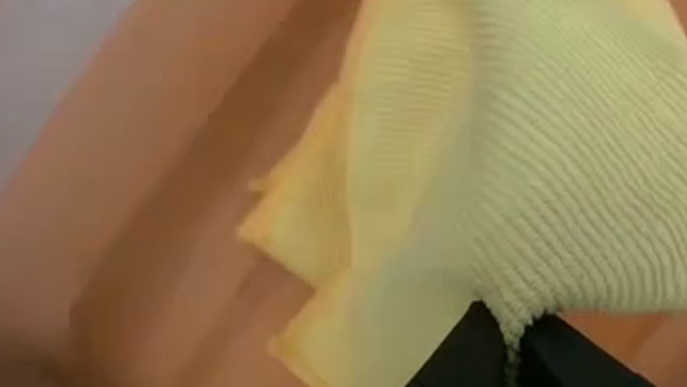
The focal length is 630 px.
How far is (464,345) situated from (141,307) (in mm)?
176

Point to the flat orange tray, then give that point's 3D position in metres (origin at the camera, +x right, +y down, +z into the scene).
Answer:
(93, 197), at (-0.085, 0.002, 0.232)

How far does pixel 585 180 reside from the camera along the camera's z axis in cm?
9.8

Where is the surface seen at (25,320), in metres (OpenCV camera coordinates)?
(-0.111, 0.045, 0.239)

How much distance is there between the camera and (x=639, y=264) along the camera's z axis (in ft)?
0.317

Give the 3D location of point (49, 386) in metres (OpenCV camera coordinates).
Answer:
(-0.099, 0.066, 0.228)

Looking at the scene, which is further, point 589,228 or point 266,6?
point 266,6

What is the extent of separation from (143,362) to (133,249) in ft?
0.137

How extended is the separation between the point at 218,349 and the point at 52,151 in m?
0.089

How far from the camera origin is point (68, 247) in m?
0.236

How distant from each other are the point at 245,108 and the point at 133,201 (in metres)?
0.051

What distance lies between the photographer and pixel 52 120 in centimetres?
23.1

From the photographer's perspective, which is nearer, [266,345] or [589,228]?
[589,228]

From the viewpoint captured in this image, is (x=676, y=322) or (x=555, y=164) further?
(x=676, y=322)

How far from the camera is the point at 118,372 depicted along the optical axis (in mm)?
238

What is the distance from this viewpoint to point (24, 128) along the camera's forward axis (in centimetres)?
23.3

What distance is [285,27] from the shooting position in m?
0.214

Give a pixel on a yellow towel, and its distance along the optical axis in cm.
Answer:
[518, 295], 9.6 cm

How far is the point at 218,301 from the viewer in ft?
0.753
